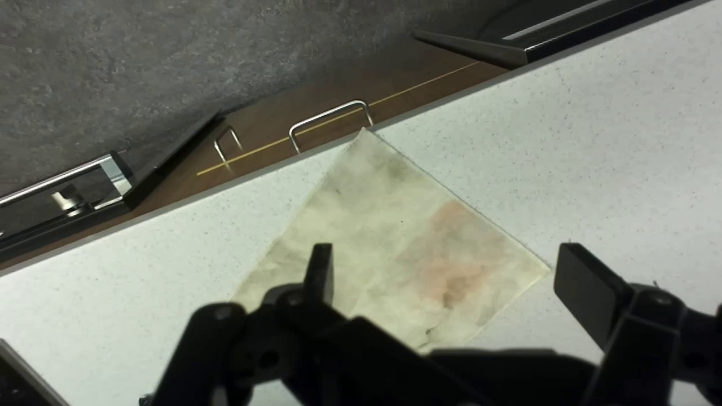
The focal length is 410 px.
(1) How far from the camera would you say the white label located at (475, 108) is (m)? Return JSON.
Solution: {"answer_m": null}
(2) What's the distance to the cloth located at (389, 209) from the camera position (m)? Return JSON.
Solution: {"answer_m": 0.458}
